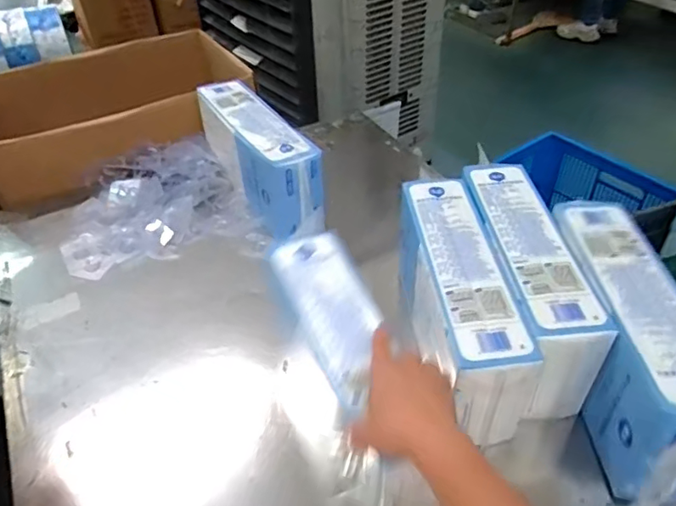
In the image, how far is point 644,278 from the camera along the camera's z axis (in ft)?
1.99

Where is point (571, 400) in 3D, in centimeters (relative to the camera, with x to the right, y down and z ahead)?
(26.7, 16.8, 62.6)

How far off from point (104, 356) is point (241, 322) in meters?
0.19

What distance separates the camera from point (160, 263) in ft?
2.96

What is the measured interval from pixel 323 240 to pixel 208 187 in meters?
0.39

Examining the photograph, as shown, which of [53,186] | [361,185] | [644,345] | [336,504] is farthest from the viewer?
[361,185]

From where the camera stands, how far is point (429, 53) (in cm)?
137.2

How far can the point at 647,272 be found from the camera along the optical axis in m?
0.61

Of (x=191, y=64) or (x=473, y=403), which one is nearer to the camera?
(x=473, y=403)

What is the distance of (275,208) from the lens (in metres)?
0.87

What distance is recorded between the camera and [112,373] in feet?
2.42

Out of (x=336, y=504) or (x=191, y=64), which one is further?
(x=191, y=64)

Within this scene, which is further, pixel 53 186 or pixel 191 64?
pixel 191 64

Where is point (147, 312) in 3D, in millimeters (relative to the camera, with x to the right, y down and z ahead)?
(-284, 88, 819)

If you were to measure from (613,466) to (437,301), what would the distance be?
0.822 ft

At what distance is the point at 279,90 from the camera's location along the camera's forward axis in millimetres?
1426

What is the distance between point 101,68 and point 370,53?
615 mm

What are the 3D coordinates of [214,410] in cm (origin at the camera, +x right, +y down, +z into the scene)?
(-15.8, 20.2, 70.4)

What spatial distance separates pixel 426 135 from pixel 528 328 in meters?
1.03

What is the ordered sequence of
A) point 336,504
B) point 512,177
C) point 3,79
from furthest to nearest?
point 3,79
point 512,177
point 336,504

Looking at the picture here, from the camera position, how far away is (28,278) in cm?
86.0

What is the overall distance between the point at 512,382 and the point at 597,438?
0.490 ft

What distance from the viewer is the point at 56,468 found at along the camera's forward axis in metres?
0.64
